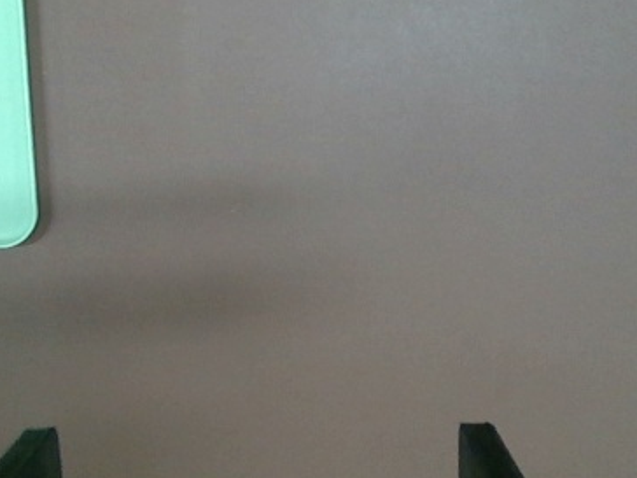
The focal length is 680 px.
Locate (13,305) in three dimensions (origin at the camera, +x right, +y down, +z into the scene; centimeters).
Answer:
(-29.4, 6.4, 65.1)

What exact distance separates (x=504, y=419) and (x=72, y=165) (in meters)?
0.483

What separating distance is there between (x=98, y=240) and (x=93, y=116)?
4.61 inches

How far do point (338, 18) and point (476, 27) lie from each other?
0.125 meters

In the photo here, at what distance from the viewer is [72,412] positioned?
67.4cm

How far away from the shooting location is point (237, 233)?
2.098 ft

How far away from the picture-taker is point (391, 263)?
0.647 meters

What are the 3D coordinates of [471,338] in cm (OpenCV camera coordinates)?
(14.7, 9.5, 66.4)

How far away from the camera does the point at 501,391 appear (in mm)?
676

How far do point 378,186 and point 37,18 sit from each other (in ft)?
1.141

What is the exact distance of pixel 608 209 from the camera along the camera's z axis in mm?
639

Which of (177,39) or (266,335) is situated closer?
(177,39)

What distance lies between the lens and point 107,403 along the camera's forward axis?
0.673m

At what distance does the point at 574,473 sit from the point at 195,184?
1.546ft

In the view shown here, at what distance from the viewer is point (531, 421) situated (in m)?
0.682

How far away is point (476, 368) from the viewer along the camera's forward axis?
67.0 centimetres

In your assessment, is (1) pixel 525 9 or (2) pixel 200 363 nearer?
(1) pixel 525 9

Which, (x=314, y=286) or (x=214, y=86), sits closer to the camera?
(x=214, y=86)

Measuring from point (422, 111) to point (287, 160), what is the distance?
0.433 feet

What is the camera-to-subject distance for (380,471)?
2.269 feet

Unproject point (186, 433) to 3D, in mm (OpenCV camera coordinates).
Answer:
(-131, 191, 680)
